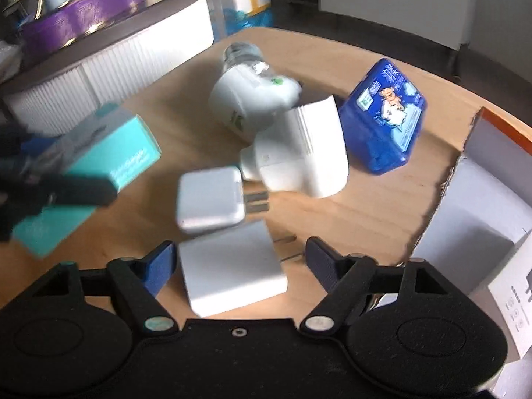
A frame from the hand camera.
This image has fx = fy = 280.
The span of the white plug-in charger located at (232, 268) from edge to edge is 4.8 centimeters.
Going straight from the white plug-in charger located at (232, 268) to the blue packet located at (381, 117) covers 12.9 centimeters.
